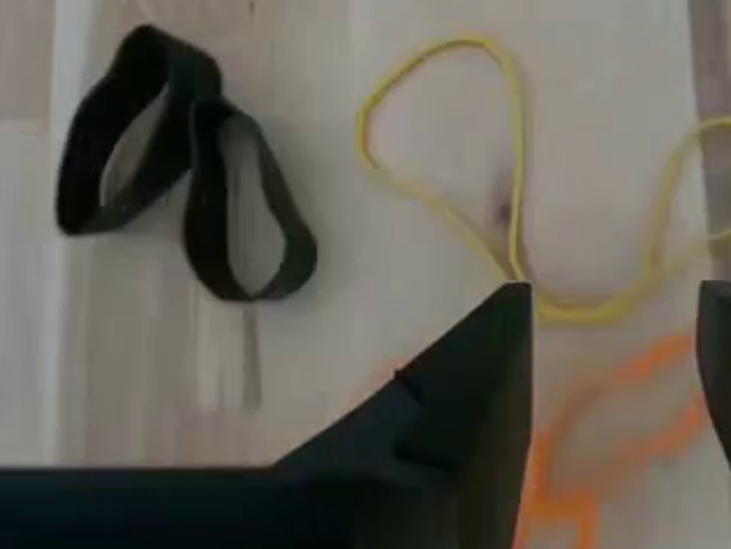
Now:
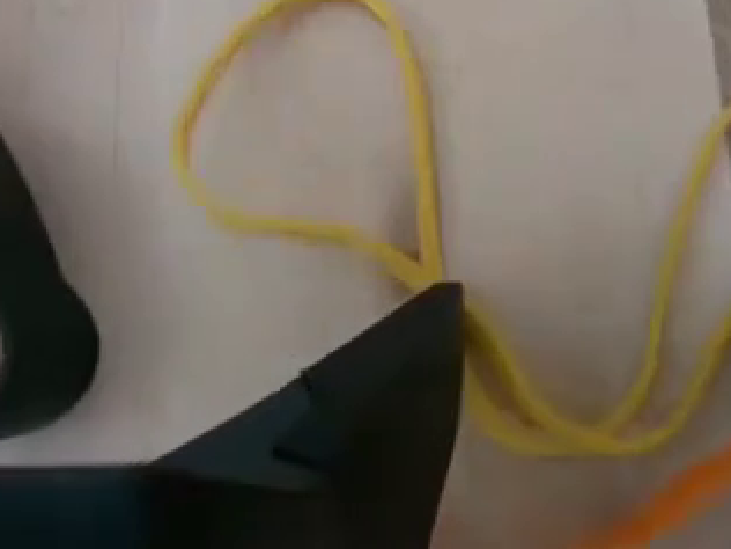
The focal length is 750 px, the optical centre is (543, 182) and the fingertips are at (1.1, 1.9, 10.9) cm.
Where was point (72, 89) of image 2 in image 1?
[297, 95]
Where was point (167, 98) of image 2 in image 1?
[355, 102]
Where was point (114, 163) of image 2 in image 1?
[322, 141]
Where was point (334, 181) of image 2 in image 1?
[460, 160]
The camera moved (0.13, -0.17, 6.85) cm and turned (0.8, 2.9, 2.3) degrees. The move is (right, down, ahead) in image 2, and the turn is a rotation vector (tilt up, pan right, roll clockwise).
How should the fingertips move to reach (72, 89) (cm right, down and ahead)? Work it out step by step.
Same point in image 1: (297, 95)
Lens distortion: small
Without the rotation = (297, 95) rotated by (-0.8, -2.9, -2.3) degrees = (251, 115)
Disparity in x = 251 − 72 = 179 px
Pixels from centre = 251 − 543 = -292 px
Depth = (focal length × move right − pixels from centre × move ahead) / disparity = (750 × 0.13 − (-292) × 6.85) / 179 = (97.5 − (-2000.2)) / 179 = 2097.7 / 179 = 11.7 cm
Right of the camera = (x − centre x) × depth / focal length = (72 − 543) × 11.7 / 750 = -7.3 cm
Down from the camera = (y − centre y) × depth / focal length = (89 − 182) × 11.7 / 750 = -1.5 cm
From the fingertips = (right, down, depth) − fingertips = (-7.3, -1.5, 11.7) − (1.1, 1.9, 10.9) = (-8.4, -3.4, 0.8) cm
Would the fingertips close on that exact spot? no
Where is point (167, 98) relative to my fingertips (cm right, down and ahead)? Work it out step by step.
Same point in image 1: (355, 102)
Lens distortion: small
Without the rotation = (355, 102) rotated by (-0.8, -2.9, -2.3) degrees = (311, 120)
Disparity in x = 311 − 167 = 144 px
Pixels from centre = 311 − 543 = -232 px
Depth = (focal length × move right − pixels from centre × move ahead) / disparity = (750 × 0.13 − (-232) × 6.85) / 144 = (97.5 − (-1589.2)) / 144 = 1686.7 / 144 = 11.7 cm
Right of the camera = (x − centre x) × depth / focal length = (167 − 543) × 11.7 / 750 = -5.9 cm
Down from the camera = (y − centre y) × depth / focal length = (98 − 182) × 11.7 / 750 = -1.3 cm
From the fingertips = (right, down, depth) − fingertips = (-5.9, -1.3, 11.7) − (1.1, 1.9, 10.9) = (-7.0, -3.2, 0.8) cm
Would the fingertips close on that exact spot? no
